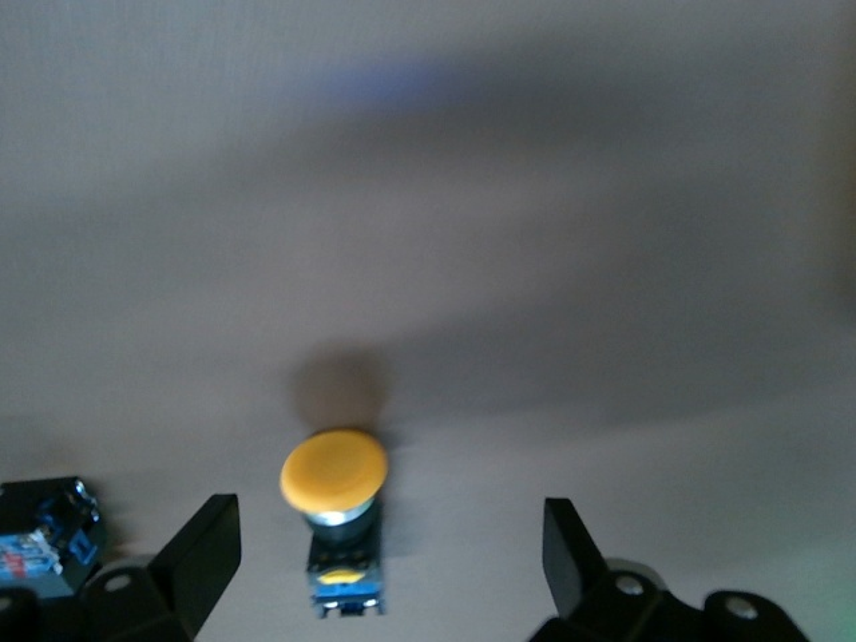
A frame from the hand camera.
distance, fingertips to the yellow button at x=335, y=471	33 millimetres
